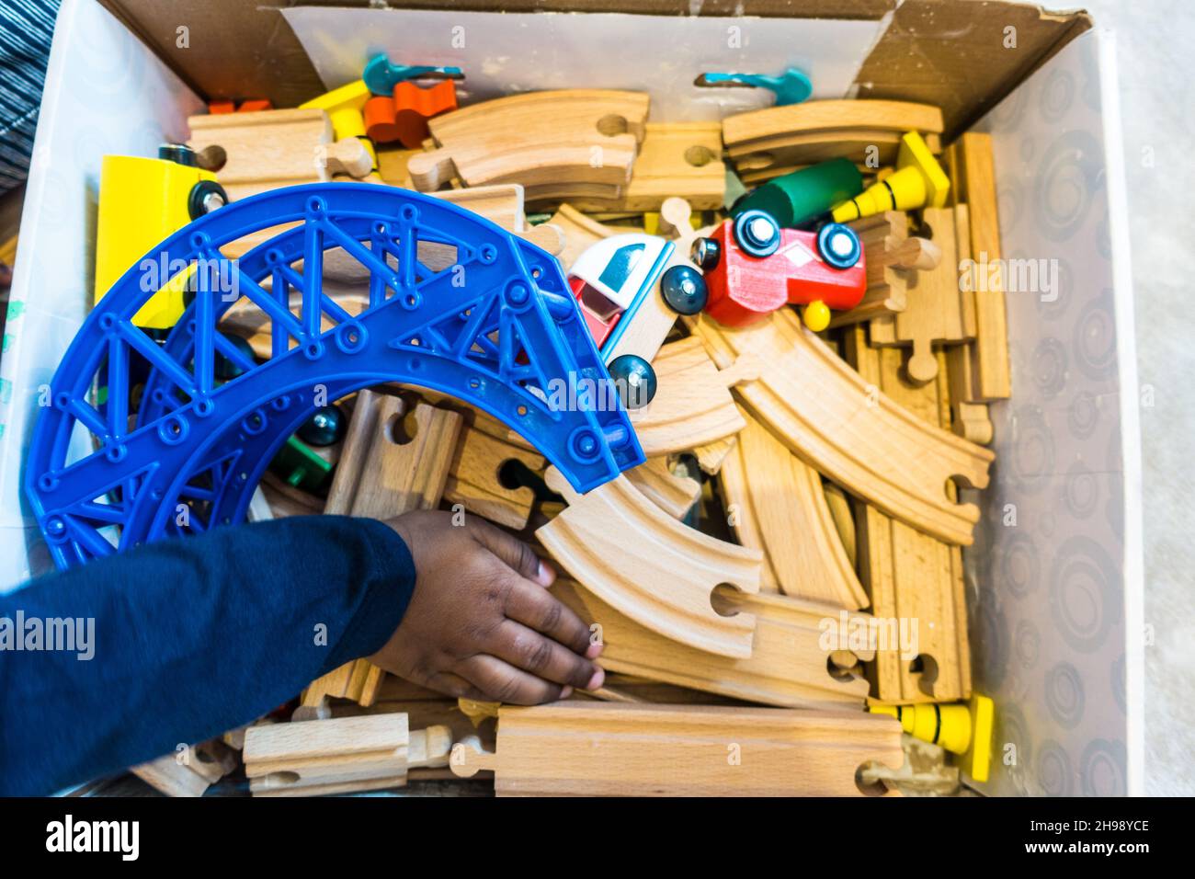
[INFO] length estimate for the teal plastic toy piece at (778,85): 4 cm.
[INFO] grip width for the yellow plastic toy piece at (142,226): 4 cm.
